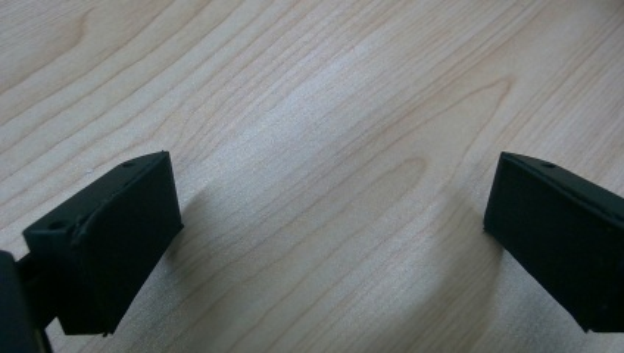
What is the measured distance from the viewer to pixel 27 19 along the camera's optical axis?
0.125 m

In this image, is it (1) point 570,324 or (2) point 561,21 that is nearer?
(1) point 570,324

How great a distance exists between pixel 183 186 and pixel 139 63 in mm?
53

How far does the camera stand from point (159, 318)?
3.53 inches

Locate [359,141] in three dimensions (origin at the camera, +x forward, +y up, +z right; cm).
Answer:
(11.0, 1.2, 1.6)

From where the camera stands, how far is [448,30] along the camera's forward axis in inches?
5.02

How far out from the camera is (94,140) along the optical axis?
10.8cm

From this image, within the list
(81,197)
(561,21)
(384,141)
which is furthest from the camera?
(561,21)

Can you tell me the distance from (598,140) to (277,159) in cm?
11.3

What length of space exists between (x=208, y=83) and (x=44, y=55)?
64 millimetres

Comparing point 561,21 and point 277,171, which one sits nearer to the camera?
point 277,171

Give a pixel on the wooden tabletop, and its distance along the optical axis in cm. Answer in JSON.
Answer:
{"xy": [309, 111], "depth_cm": 11.3}

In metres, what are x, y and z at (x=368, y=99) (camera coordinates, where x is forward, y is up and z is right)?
(0.116, 0.028, 0.020)

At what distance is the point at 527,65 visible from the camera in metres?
0.122

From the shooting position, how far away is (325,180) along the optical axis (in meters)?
0.105

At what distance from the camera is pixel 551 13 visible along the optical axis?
13.2 cm

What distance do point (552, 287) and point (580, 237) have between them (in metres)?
0.015

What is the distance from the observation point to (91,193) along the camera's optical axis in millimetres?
65
